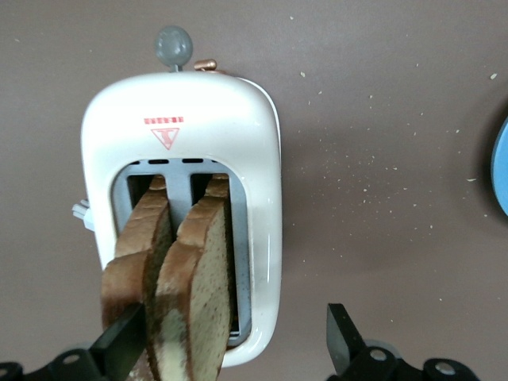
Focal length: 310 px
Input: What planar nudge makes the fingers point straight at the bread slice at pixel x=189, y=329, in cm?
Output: Aligning the claw with the bread slice at pixel x=189, y=329 in the gripper's frame takes 2.1 cm left and 0.0 cm down.
